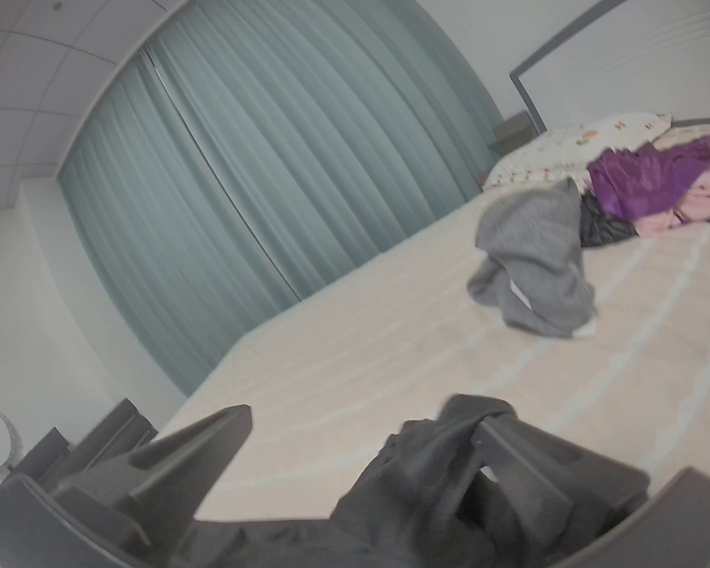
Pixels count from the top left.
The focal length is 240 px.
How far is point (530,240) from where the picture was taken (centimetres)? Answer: 23.8 centimetres
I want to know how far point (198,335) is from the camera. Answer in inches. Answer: 66.4 inches
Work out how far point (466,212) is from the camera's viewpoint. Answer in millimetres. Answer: 885 millimetres
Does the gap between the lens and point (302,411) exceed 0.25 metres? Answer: yes
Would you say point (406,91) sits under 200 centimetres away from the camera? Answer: yes
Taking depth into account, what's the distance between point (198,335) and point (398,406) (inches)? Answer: 76.8 inches
